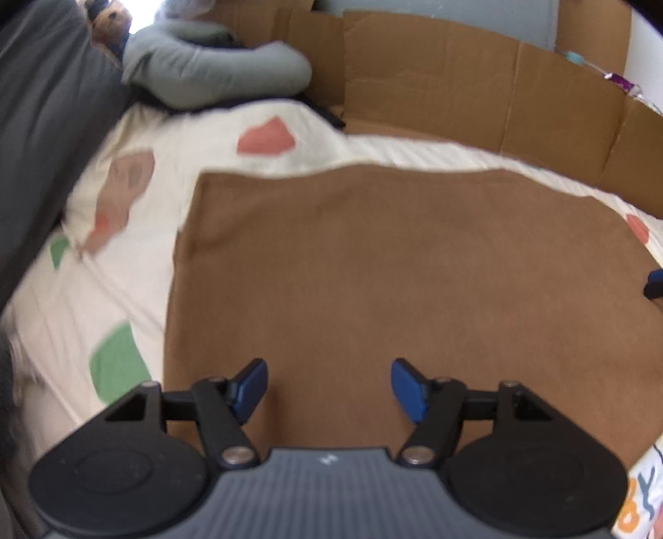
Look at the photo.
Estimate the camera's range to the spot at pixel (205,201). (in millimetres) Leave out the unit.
248
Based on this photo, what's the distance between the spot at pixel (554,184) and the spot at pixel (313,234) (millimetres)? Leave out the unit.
398
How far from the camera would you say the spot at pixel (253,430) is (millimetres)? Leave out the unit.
150
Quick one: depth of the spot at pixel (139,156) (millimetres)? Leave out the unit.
278
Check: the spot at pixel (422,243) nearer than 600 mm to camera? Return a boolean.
true
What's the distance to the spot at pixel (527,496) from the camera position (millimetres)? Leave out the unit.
38
